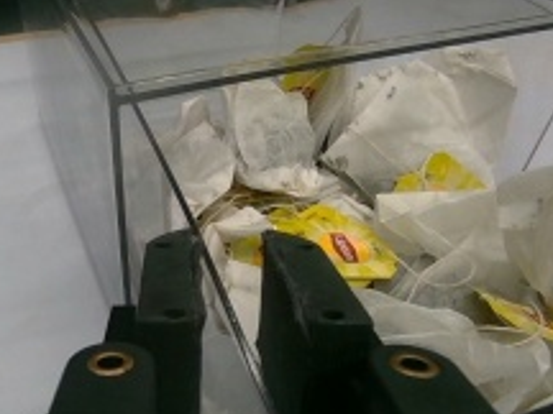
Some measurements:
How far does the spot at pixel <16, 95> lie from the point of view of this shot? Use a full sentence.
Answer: In camera coordinates, the spot at pixel <16, 95> has a depth of 0.330 m.
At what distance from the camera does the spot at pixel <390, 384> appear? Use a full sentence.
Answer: The distance from the camera to the spot at pixel <390, 384> is 0.068 m.
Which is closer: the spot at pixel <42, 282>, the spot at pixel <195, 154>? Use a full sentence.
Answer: Between the spot at pixel <42, 282> and the spot at pixel <195, 154>, the one more in the foreground is the spot at pixel <195, 154>.
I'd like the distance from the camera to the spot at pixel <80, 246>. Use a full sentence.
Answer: The distance from the camera to the spot at pixel <80, 246> is 0.238 m.
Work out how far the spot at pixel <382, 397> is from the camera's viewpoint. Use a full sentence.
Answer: The distance from the camera to the spot at pixel <382, 397> is 0.068 m.
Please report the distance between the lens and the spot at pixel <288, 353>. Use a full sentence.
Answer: Seen from the camera, the spot at pixel <288, 353> lies at a depth of 0.084 m.
